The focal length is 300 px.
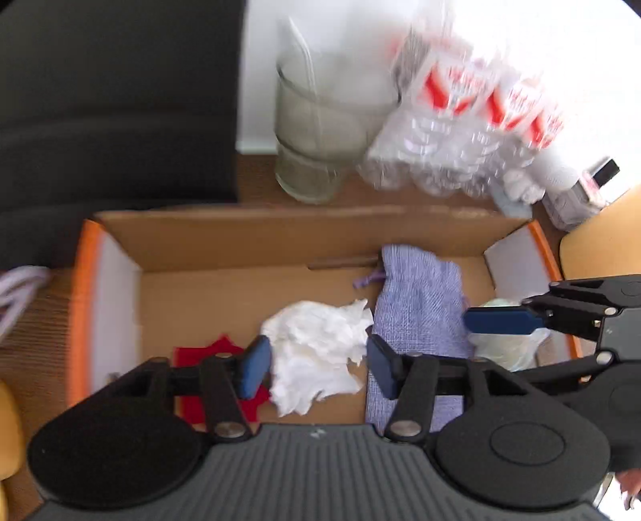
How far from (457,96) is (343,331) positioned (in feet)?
0.59

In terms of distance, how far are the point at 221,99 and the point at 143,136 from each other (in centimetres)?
4.1

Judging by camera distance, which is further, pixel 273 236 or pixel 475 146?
pixel 475 146

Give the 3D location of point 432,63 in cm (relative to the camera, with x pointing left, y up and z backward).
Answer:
(-7.4, 13.4, -15.2)

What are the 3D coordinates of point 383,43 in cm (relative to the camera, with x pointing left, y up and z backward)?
(-5.0, 17.4, -18.0)

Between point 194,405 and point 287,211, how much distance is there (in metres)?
0.12

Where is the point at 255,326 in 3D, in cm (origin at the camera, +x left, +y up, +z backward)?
(4.2, -3.9, -19.4)

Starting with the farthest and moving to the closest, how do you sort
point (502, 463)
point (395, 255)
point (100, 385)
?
point (395, 255) → point (100, 385) → point (502, 463)

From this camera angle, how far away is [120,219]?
13.0cm

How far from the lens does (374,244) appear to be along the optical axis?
210 mm

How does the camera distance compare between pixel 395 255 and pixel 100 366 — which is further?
pixel 395 255

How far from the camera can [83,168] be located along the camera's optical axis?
0.11m

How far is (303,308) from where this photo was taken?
17.6 cm

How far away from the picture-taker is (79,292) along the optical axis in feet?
0.36

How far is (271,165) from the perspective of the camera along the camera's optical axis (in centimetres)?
25.7

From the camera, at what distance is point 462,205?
299 mm

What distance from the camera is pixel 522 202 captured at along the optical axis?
320mm

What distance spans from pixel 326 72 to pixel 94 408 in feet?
0.75

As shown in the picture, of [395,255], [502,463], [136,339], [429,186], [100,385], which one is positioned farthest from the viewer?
[429,186]

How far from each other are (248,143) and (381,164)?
0.12m

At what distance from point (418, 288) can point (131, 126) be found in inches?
8.04

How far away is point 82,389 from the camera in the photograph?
3.67 inches

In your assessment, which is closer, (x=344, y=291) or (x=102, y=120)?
(x=102, y=120)
